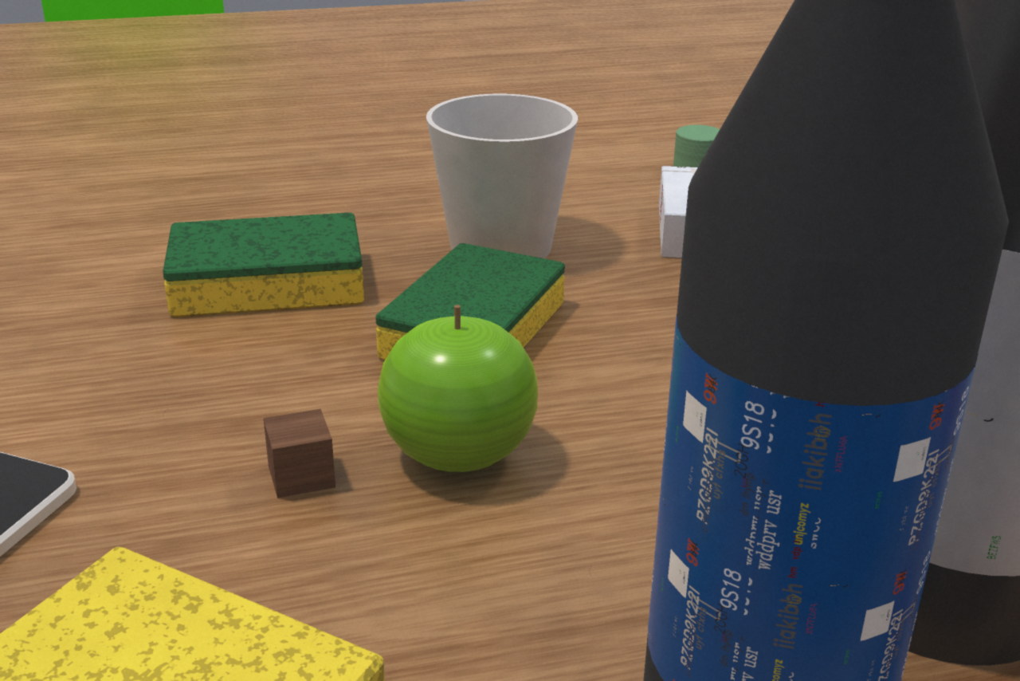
From the camera, how far is the cube near (300, 453)?
48.0 centimetres

At what distance from the camera does the sponge near (479, 293) appear?
59.9 centimetres

Estimate depth: the cup near (502, 174).
64.6 centimetres

Between pixel (449, 127) and pixel (306, 401), which is nearer the lens?
pixel (306, 401)

